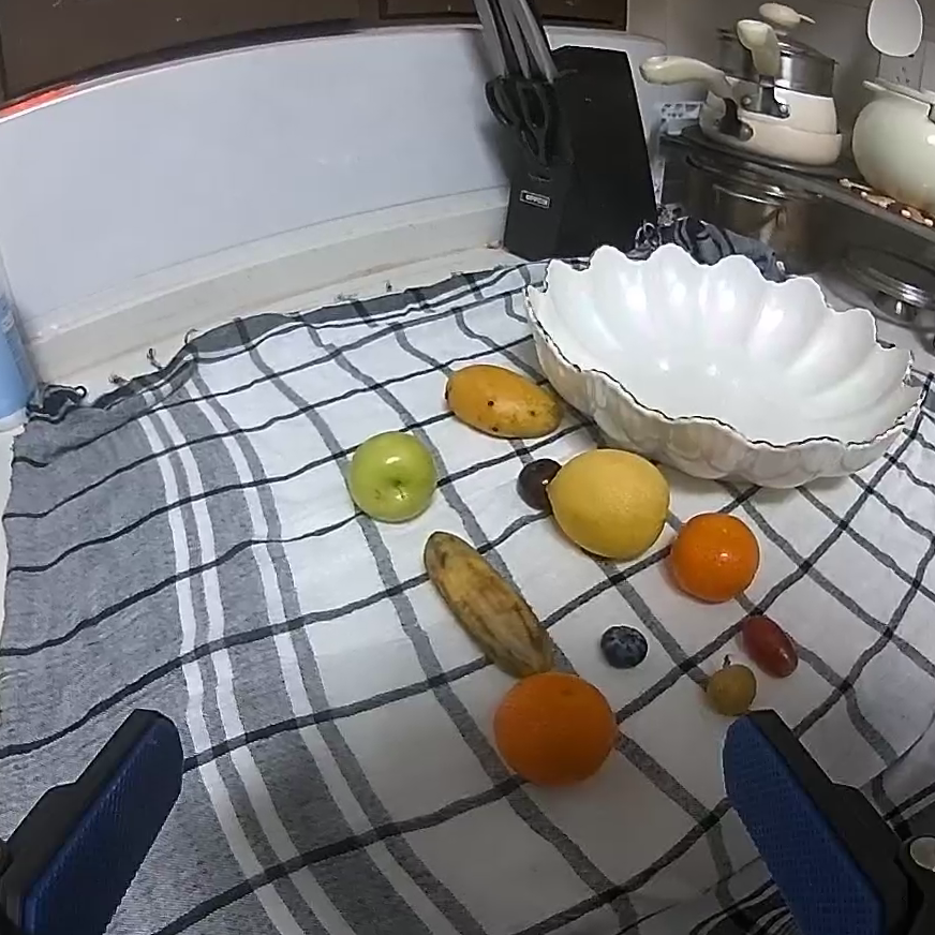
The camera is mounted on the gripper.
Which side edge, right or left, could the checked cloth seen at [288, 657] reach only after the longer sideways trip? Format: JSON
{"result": "right"}
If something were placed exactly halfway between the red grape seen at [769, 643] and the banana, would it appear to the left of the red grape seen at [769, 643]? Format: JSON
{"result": "yes"}
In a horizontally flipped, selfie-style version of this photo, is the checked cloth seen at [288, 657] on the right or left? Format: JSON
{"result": "right"}
